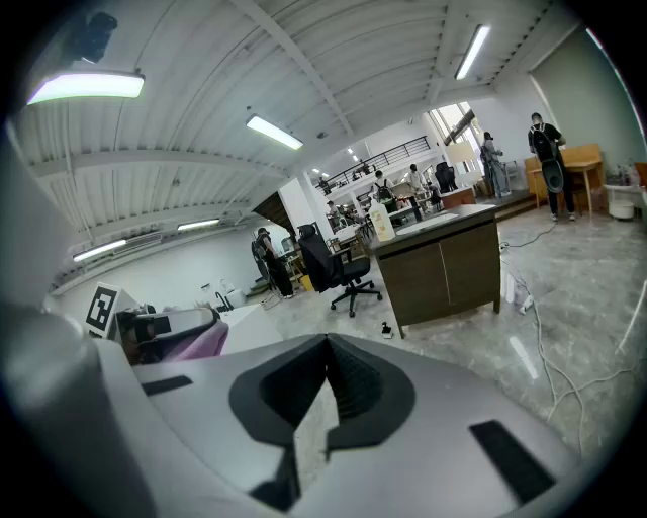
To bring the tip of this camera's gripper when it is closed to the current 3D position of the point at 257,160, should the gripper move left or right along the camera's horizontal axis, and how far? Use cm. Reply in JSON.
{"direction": "left", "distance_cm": 147.2}

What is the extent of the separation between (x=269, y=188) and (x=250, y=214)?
2187 millimetres

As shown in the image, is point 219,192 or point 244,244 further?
point 244,244

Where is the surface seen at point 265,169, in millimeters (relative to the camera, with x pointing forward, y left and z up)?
(2956, 1362, 2001)

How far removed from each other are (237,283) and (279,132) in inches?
200.75

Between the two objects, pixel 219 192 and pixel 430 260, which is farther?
pixel 219 192

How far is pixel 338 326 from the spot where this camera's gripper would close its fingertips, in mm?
1667

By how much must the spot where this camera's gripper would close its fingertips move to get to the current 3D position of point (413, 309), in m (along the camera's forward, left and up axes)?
(0.863, -0.623, -0.296)

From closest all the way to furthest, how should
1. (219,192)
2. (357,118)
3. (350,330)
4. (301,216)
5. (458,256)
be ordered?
(458,256) → (350,330) → (357,118) → (219,192) → (301,216)

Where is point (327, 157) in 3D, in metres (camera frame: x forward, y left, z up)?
(3.298, -0.002, 2.489)

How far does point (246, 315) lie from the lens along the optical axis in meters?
1.366

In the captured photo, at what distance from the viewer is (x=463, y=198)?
7.292 ft

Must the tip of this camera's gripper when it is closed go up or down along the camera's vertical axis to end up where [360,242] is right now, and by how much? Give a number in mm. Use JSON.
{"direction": "up", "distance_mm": 434}

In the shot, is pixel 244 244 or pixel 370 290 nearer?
pixel 370 290

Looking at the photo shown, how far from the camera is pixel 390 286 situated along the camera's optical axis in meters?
0.978

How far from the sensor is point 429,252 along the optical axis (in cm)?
83.1

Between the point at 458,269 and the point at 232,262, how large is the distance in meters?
6.192

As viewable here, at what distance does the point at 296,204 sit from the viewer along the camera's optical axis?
451.8cm

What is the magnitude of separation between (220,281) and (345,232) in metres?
4.508

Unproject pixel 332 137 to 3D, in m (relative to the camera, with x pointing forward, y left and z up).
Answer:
(2.994, -0.119, 2.860)

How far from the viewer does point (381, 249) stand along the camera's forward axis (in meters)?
0.919

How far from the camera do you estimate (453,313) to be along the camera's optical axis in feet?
2.904

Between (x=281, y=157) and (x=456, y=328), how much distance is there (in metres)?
4.121

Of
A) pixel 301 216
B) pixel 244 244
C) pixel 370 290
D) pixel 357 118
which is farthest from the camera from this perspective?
pixel 244 244

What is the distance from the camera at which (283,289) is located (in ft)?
10.882

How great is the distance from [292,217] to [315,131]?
94.05 inches

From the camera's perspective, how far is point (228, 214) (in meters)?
4.572
